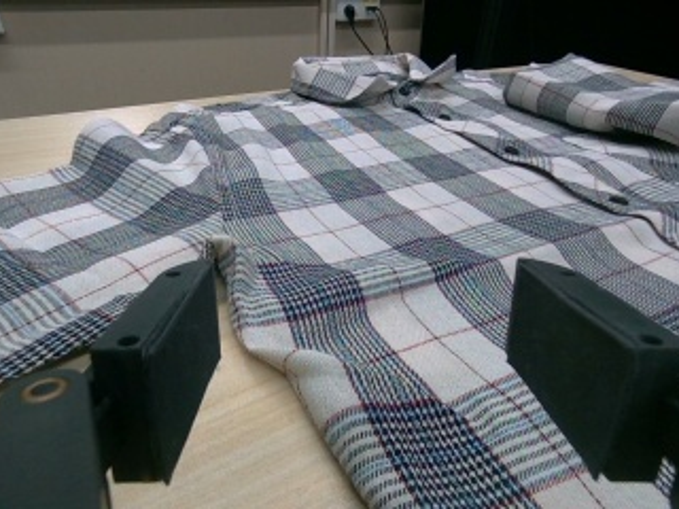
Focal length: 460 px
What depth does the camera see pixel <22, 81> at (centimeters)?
Looks like 130.0 cm.
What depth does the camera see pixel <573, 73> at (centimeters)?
Looks like 50.4 cm.
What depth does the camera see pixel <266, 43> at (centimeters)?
Looks like 156.7 cm.
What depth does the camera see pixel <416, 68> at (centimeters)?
Looks like 48.3 cm.
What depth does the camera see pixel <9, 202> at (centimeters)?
Looks like 25.9 cm.
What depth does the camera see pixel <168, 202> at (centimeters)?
Looks like 25.9 cm.
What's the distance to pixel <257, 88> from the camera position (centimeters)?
Around 163.6 cm.
